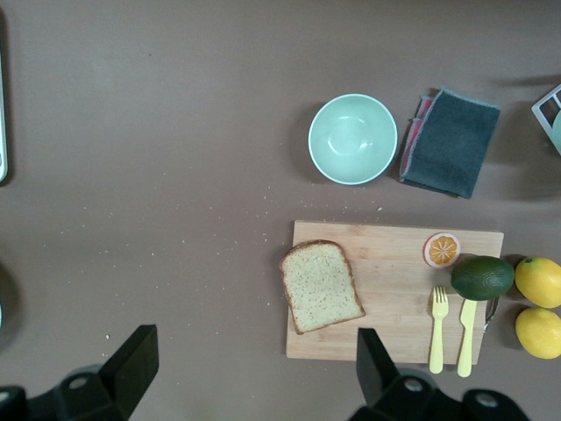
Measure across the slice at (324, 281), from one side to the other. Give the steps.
Real size: about 10.5 cm
Edges: (286, 292), (352, 274)
Apparent size = sqrt((352 - 286)^2 + (292 - 274)^2) = 68 px
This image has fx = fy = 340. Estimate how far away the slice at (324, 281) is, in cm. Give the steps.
Depth = focal length * real size / apparent size = 340 * 10.5 / 68 = 52.5 cm
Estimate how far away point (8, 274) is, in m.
0.55
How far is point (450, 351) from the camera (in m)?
0.57
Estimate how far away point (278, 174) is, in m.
0.52
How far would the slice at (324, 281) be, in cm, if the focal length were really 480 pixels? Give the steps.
Depth = focal length * real size / apparent size = 480 * 10.5 / 68 = 74.1 cm
